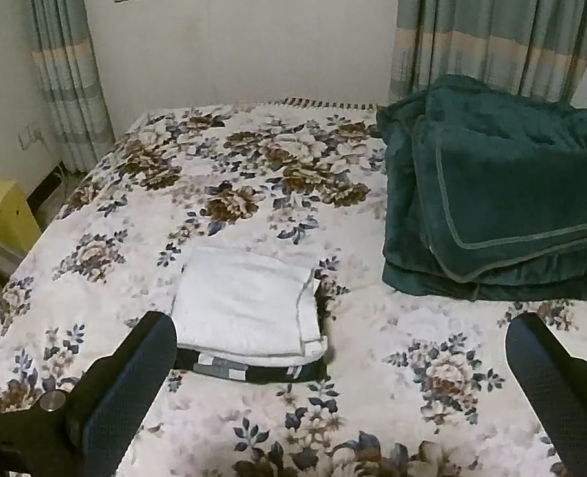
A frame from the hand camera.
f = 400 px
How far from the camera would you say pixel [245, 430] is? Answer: around 0.65 metres
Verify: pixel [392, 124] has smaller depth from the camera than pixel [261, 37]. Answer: yes
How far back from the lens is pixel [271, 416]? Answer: around 0.68 metres
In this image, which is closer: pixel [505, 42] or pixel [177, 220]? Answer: pixel [177, 220]
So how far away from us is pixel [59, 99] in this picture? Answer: around 1.77 metres
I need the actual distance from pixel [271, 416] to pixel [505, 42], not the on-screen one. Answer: around 1.57 metres
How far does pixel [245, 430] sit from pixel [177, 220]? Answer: around 0.62 metres
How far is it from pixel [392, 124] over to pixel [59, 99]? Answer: around 1.72 metres
